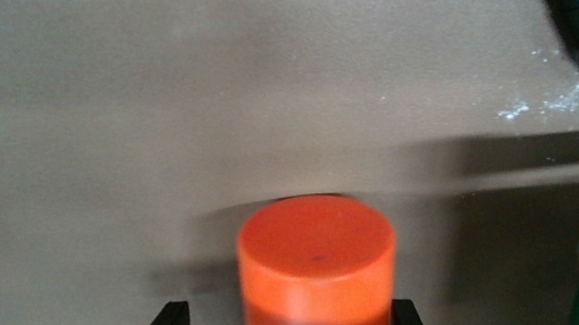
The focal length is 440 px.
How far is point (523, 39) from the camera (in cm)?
14.2
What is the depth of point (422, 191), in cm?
15.7
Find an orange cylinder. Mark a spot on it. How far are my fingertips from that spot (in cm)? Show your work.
Where the fingertips would meet: pixel (291, 318), depth ≈ 16.4 cm
Orange cylinder: pixel (313, 253), depth ≈ 11.9 cm
Forward = object depth - fingertip depth = 11.9 - 16.4 = -4.5 cm
Right of the fingertips ≈ 0.9 cm
Down from the fingertips ≈ -3.5 cm
Straight-line distance = √(forward² + right² + down²) = √((-4.5)² + 0.9² + (-3.5)²) = 5.8 cm
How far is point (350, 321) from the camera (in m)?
0.12
